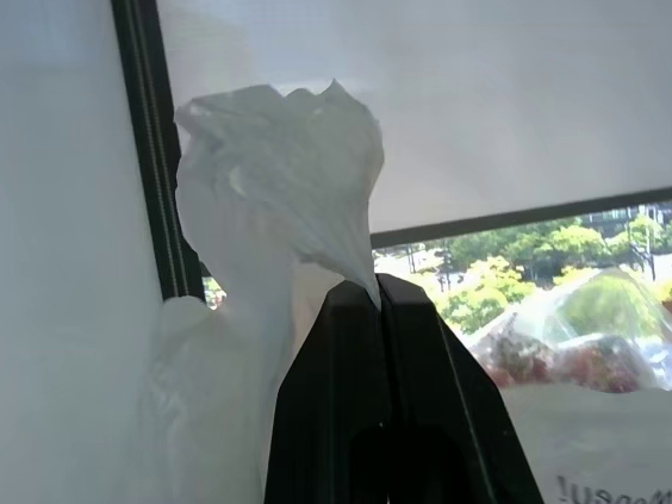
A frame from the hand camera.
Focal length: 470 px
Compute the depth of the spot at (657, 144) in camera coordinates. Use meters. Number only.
0.914
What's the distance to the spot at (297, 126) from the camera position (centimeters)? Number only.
12.6
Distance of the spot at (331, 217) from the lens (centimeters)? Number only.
10.8
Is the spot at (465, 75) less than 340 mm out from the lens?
nope
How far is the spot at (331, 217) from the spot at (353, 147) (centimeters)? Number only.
2.7
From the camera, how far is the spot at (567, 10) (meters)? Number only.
0.834
